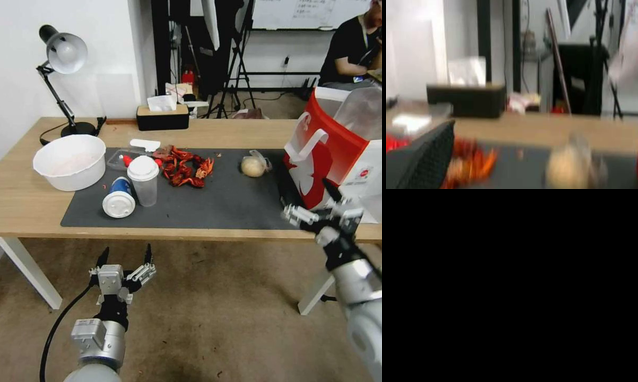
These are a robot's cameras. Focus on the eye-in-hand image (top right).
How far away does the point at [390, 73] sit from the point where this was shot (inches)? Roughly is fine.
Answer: 37 in or so.
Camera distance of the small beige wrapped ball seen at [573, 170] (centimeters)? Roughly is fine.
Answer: Roughly 39 cm.
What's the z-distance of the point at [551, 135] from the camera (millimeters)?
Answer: About 650 mm from the camera.
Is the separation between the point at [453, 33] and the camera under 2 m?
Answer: yes
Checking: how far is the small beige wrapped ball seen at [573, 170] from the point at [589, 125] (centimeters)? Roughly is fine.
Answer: About 35 cm.
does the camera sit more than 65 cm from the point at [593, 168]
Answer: no
